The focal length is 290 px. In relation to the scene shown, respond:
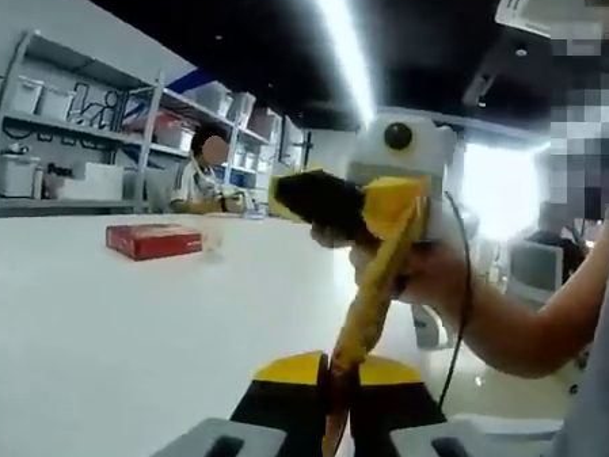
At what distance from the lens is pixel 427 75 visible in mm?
3012

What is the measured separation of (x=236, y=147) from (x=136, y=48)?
204.0 cm

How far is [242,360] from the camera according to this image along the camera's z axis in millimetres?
285

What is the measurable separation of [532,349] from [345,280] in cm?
45.9

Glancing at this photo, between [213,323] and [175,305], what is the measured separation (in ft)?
0.257

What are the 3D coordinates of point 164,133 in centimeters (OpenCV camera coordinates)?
(-164.0, -105.5, 289.7)

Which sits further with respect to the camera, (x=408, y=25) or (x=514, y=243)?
(x=408, y=25)

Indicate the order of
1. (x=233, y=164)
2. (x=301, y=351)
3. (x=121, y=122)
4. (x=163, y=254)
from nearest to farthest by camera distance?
1. (x=301, y=351)
2. (x=163, y=254)
3. (x=121, y=122)
4. (x=233, y=164)

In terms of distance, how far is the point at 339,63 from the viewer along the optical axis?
10.774ft

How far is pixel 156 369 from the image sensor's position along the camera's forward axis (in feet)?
0.769

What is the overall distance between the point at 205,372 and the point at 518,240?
1.793 metres

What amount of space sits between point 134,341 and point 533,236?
1862 millimetres

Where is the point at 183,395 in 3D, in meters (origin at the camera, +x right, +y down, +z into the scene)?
(-0.113, 0.146, 0.208)

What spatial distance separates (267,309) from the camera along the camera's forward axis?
0.436 meters

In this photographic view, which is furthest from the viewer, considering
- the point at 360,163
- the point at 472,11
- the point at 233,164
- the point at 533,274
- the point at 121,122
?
the point at 233,164

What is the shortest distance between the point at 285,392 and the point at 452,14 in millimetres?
2864

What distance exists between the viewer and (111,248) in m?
0.598

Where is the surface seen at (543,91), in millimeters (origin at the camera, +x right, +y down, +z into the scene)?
(2789, -1671, 2242)

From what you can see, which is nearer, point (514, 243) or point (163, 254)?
point (163, 254)

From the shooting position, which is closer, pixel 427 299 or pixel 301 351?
pixel 427 299

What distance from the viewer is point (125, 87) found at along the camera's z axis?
234.7 cm

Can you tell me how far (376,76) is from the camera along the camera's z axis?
3444 millimetres

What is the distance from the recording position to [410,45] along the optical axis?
2494 millimetres
